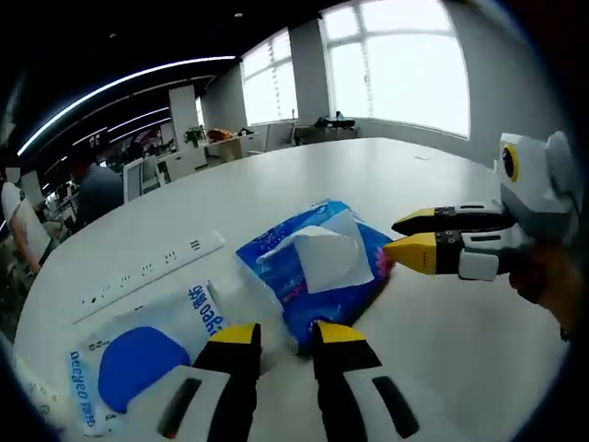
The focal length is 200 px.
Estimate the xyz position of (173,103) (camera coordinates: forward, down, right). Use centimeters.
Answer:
(362.2, -349.5, -316.3)

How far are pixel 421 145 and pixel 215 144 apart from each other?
2.64 m

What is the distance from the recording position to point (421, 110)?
4.238ft

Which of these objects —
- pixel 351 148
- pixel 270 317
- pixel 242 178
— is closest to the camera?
pixel 270 317

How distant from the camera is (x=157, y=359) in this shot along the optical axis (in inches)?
4.05

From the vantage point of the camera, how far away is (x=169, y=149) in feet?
13.72

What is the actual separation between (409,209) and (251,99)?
4.25m

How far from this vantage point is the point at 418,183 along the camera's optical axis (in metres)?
0.41

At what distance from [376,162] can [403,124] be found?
148.6 cm

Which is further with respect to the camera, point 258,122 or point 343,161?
point 258,122

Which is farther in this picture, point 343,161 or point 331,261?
point 343,161

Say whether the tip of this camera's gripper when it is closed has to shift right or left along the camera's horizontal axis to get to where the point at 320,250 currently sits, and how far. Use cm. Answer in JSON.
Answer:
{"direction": "right", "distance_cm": 2.3}

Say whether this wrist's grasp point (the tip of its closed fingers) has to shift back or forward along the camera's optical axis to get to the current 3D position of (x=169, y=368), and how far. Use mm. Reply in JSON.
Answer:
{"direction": "back", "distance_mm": 25}

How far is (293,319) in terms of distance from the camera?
0.12 m

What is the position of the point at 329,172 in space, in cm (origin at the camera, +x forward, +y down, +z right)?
(50.5, -16.7, 10.1)

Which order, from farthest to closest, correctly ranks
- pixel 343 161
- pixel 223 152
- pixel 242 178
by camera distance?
pixel 223 152 → pixel 343 161 → pixel 242 178

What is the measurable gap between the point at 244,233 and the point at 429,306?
25.3 cm

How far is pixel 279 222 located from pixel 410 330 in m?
0.23

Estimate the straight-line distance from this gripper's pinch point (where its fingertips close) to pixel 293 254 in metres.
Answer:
0.04

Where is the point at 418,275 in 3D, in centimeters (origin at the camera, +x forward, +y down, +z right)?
(17.6, 4.5, 13.7)

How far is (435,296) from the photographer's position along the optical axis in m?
0.15

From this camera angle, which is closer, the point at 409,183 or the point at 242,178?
the point at 409,183

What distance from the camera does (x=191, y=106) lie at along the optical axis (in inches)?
157.77

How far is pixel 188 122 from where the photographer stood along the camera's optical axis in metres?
4.14

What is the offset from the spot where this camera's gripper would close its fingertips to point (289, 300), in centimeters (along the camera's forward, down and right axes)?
(0.4, -0.5, 0.1)

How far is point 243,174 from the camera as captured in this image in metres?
0.58

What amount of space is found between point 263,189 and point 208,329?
0.35 meters
